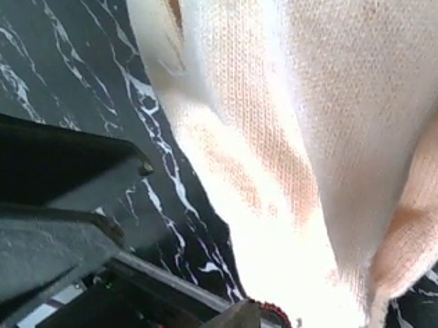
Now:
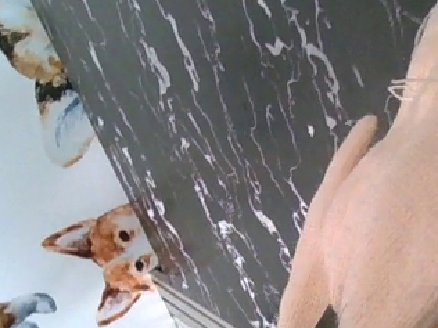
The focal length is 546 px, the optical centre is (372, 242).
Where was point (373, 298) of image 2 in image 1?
moved
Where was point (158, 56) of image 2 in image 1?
out of view
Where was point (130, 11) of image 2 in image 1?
out of view
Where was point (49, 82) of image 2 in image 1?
out of view
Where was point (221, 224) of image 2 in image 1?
out of view
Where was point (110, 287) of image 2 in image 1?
out of view
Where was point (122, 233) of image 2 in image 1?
out of view
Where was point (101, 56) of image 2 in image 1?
out of view
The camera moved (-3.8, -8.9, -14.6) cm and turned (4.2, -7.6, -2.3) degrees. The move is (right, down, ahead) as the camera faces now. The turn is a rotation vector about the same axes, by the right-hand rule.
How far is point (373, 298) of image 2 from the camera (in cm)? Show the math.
Same point in image 1: it moved, so can't triangulate
Estimated depth ≈ 9.9 cm
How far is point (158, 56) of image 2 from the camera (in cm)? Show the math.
Same point in image 1: out of view, so can't triangulate
Estimated depth ≈ 39.6 cm
